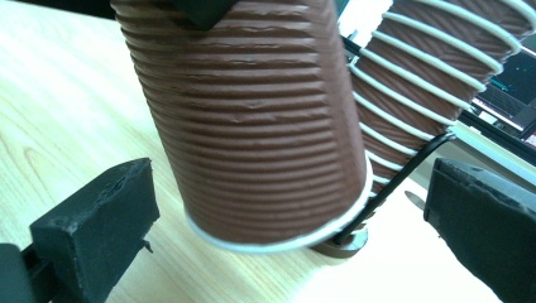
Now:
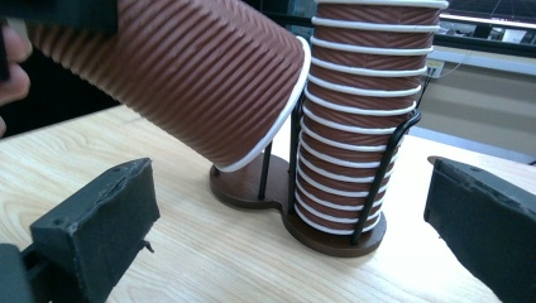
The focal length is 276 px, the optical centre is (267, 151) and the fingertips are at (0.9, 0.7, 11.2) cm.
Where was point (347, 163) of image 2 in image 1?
[371, 154]
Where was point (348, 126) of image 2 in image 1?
[390, 116]
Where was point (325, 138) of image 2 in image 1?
[359, 120]
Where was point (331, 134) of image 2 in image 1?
[368, 118]
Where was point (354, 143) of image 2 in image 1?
[387, 136]
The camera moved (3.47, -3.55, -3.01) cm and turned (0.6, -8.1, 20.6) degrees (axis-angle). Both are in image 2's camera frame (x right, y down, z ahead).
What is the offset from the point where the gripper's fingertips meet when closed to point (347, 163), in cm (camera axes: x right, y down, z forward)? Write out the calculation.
Match in image 1: (371, 154)
Lens distortion: small
Corrected for the turn = (371, 154) rotated by (-0.6, 8.1, -20.6) degrees = (412, 111)
Shift in x = 412 - 347 = 65 px
Pixels from centre = 412 - 267 = 145 px
Depth = (focal length × move right - pixels from centre × move ahead) / shift = (276 × 3.47 - 145 × (-3.01)) / 65 = (957.72 - (-436.45)) / 65 = 1394.17 / 65 = 21.4 cm
Right of the camera = (x - centre x) × depth / focal length = (347 - 267) × 21.4 / 276 = 6.2 cm
Down from the camera = (y - centre y) × depth / focal length = (163 - 151) × 21.4 / 276 = 0.9 cm
Offset = (right, down, depth) - fingertips = (6.2, 0.9, 21.4) - (0.9, 0.7, 11.2) = (5.3, 0.2, 10.2) cm
If I closed now, would that point be between the fingertips? no
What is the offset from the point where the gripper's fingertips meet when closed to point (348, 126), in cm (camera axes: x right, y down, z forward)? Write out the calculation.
Match in image 1: (390, 116)
Lens distortion: small
Corrected for the turn = (390, 116) rotated by (-0.6, 8.1, -20.6) degrees = (417, 65)
Shift in x = 417 - 348 = 69 px
Pixels from centre = 417 - 267 = 150 px
Depth = (focal length × move right - pixels from centre × move ahead) / shift = (276 × 3.47 - 150 × (-3.01)) / 69 = (957.72 - (-451.5)) / 69 = 1409.22 / 69 = 20.4 cm
Right of the camera = (x - centre x) × depth / focal length = (348 - 267) × 20.4 / 276 = 6.0 cm
Down from the camera = (y - centre y) × depth / focal length = (126 - 151) × 20.4 / 276 = -1.8 cm
Offset = (right, down, depth) - fingertips = (6.0, -1.8, 20.4) - (0.9, 0.7, 11.2) = (5.1, -2.5, 9.2) cm
If I closed now, would that point be between the fingertips? no
